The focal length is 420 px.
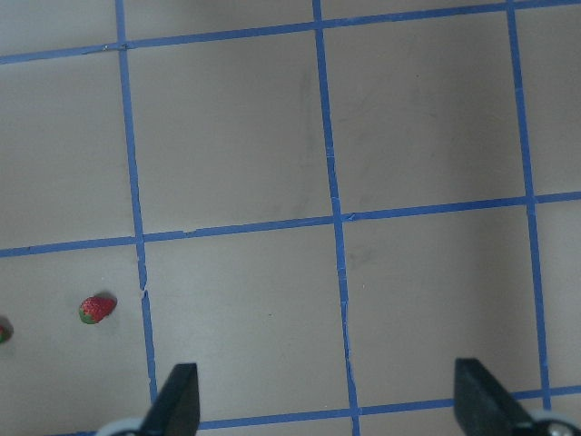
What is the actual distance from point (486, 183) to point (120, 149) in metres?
0.444

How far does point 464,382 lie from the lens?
0.136 m

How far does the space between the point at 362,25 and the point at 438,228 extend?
0.855 ft

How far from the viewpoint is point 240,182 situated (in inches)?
20.07

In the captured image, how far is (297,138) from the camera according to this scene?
0.509 m

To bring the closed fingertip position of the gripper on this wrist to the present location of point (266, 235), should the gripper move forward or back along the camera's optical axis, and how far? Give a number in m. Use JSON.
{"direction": "forward", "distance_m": 0.350}

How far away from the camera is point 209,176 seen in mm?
510

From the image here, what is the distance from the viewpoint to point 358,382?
0.510 m

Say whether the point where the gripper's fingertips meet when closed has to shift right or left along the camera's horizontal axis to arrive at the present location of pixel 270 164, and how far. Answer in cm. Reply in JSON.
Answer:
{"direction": "left", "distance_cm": 3.7}

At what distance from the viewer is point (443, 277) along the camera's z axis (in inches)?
20.04

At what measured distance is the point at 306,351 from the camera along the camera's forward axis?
0.511 m

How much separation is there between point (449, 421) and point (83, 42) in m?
0.641

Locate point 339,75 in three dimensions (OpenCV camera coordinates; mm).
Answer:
(57, -173, 508)

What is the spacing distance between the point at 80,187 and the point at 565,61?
606mm

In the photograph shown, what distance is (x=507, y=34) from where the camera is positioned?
1.659 feet

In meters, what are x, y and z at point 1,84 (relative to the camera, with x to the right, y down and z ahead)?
(-0.355, -0.165, 0.511)

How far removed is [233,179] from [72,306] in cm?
25.0

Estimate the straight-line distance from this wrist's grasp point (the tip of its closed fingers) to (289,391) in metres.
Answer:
0.382

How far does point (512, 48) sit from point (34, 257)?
632 mm

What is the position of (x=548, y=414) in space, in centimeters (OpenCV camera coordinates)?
(31.1, 23.6, 50.7)

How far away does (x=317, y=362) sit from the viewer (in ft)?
1.675

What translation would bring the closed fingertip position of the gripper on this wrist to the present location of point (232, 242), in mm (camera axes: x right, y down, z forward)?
(-84, -29, 350)
